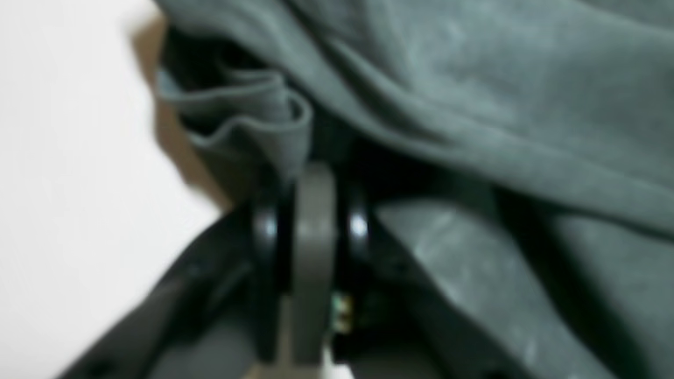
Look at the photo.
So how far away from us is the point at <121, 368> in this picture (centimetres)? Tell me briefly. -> 6.0 cm, roughly.
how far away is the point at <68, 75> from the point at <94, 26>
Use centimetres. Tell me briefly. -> 1.5 cm or so.
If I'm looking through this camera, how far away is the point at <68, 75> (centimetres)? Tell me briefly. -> Approximately 12.7 cm.
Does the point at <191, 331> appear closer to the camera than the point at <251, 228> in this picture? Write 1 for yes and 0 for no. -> 1
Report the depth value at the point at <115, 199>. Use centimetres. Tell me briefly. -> 12.6 cm from the camera.
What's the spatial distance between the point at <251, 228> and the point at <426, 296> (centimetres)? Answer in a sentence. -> It comes to 3.8 cm.
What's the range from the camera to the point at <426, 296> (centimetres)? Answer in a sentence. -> It's roughly 8.1 cm from the lens.
